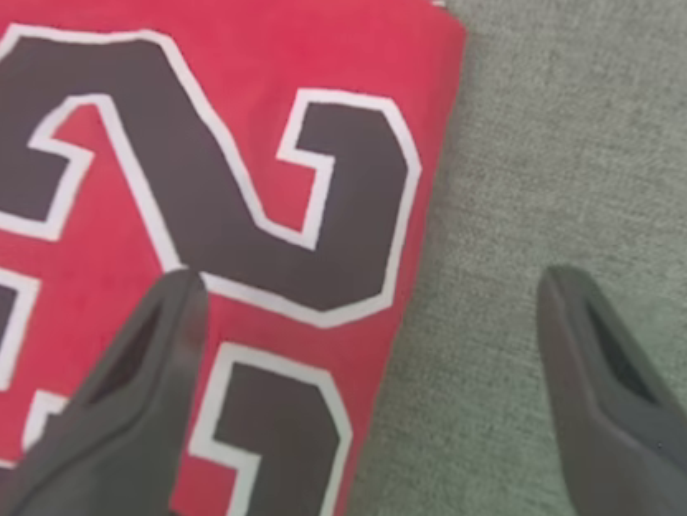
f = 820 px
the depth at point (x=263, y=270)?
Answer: 125 mm
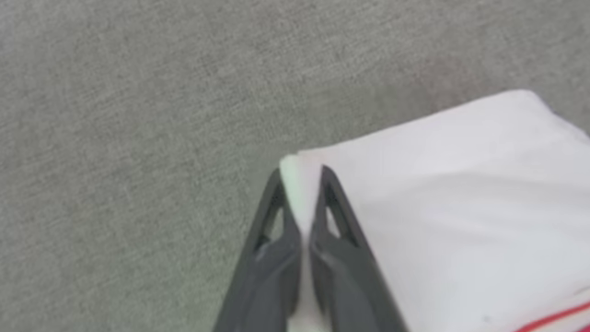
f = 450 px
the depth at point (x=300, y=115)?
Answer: 163 mm
